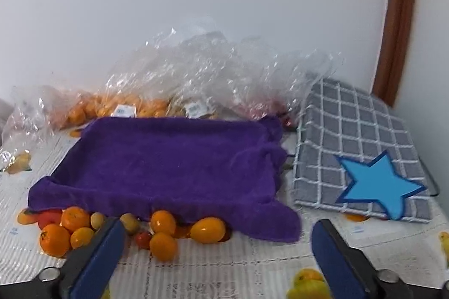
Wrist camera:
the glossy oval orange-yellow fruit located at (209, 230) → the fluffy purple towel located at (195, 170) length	13.3 cm
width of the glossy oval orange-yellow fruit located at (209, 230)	4.1 cm
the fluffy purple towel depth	41.3 cm
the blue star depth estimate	35.5 cm
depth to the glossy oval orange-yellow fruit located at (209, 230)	29.8 cm
